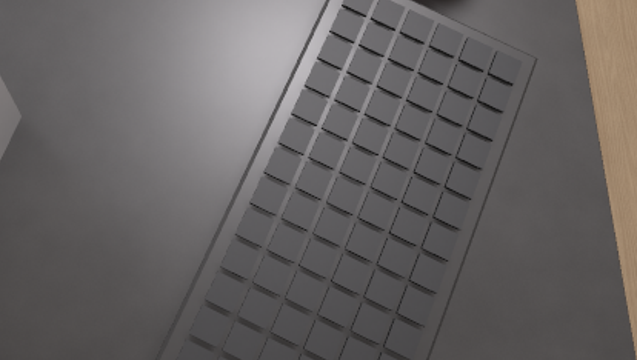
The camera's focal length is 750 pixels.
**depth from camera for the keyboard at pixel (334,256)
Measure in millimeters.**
414 millimetres

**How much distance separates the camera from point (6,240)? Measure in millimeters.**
393 millimetres

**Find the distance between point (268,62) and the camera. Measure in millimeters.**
448 millimetres

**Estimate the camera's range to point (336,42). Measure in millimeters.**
442 millimetres

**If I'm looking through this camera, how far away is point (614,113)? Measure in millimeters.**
1362 millimetres

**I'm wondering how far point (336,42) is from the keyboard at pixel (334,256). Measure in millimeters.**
124 millimetres

